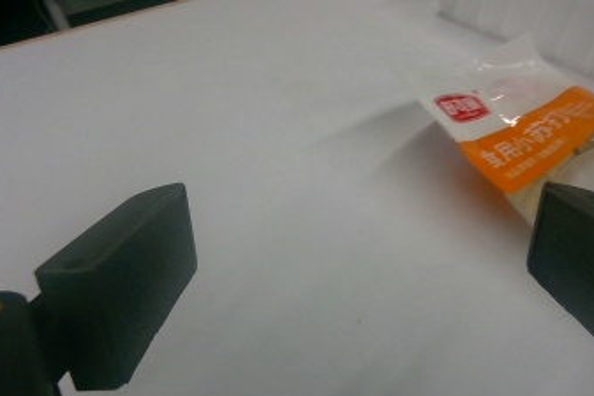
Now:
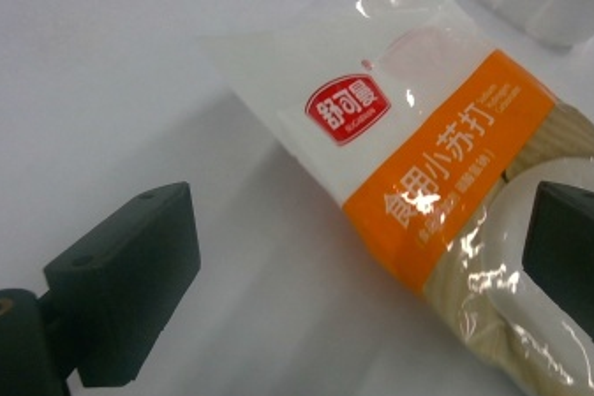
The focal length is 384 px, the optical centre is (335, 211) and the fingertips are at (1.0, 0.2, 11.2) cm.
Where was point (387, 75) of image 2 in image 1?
[489, 97]
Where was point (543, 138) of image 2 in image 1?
out of view
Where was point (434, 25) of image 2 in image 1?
[527, 75]
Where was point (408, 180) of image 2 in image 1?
[499, 146]
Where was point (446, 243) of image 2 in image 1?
[526, 182]
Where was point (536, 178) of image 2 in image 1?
out of view
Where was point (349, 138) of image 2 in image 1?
[461, 121]
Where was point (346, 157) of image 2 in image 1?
[459, 128]
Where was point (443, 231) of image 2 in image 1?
[524, 175]
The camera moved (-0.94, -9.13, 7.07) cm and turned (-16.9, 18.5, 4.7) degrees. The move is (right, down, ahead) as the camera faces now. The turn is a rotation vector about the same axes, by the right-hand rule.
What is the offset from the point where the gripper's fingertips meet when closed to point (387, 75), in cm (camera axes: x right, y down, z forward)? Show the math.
Same point in image 1: (489, 97)
Lens distortion: small
Corrected for the turn = (489, 97) rotated by (16.9, -18.5, -4.7) degrees = (354, -37)
Shift in y = -37 - 75 = -112 px
Pixels from centre = -37 - 211 = -248 px
Depth = (focal length · move down - pixels from centre · move ahead) / shift = (384 · (-9.13) - (-248) · 7.07) / (-112) = (-3505.92 - (-1753.36)) / (-112) = -1752.56 / (-112) = 15.6 cm
Right of the camera = (x - centre x) · depth / focal length = (387 - 335) · 15.6 / 384 = 2.1 cm
Down from the camera = (y - centre y) · depth / focal length = (75 - 211) · 15.6 / 384 = -5.5 cm
Offset = (right, down, depth) - fingertips = (2.1, -5.5, 15.6) - (1.0, 0.2, 11.2) = (1.1, -5.7, 4.4) cm
Between the fingers? no
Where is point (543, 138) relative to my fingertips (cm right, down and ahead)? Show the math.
Same point in image 1: out of view, so can't triangulate
Estimated depth ≈ 15.5 cm
Right of the camera = (x - centre x) · depth / focal length = (543 - 335) · 15.5 / 384 = 8.4 cm
Down from the camera = (y - centre y) · depth / focal length = (138 - 211) · 15.5 / 384 = -2.9 cm
Offset = (right, down, depth) - fingertips = (8.4, -2.9, 15.5) - (1.0, 0.2, 11.2) = (7.4, -3.1, 4.3) cm
Between the fingers? no
